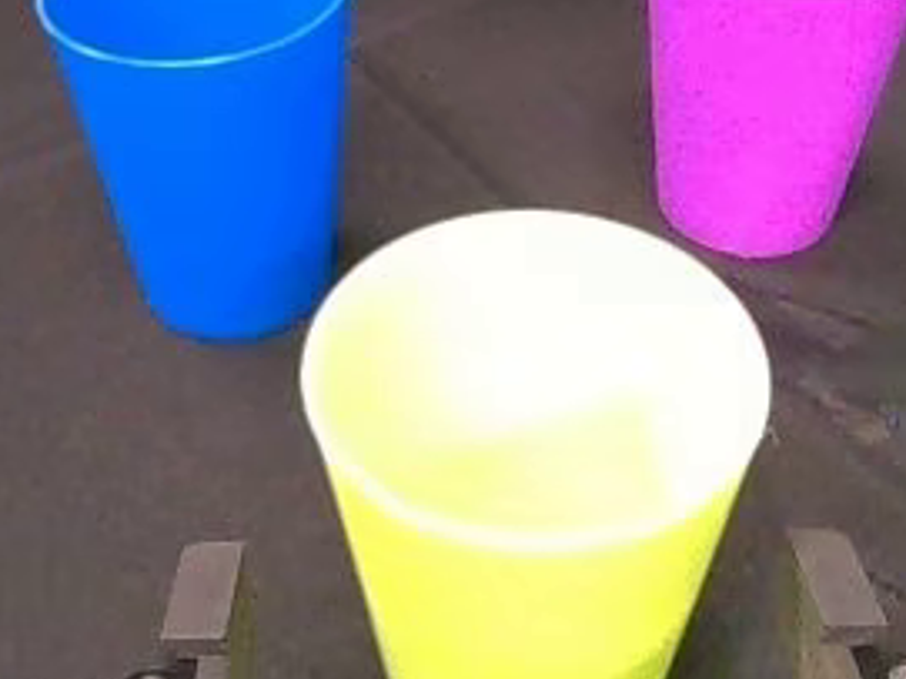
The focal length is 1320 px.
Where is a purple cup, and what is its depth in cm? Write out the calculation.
Position in the image: (770, 125)
Edges: (650, 5), (878, 93)
Apparent span = sqrt((878 - 650)**2 + (93 - 5)**2) = 244 px
Physical span ~ 5.3 cm
Depth = focal length * physical span / apparent span = 1320 * 5.3 / 244 = 28.7 cm
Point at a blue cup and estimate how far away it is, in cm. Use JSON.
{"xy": [198, 25], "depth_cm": 30.4}
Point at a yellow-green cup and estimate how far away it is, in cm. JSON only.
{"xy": [533, 386], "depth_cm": 20.9}
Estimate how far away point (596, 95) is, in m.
0.377
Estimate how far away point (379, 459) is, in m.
0.193
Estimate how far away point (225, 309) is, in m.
0.291
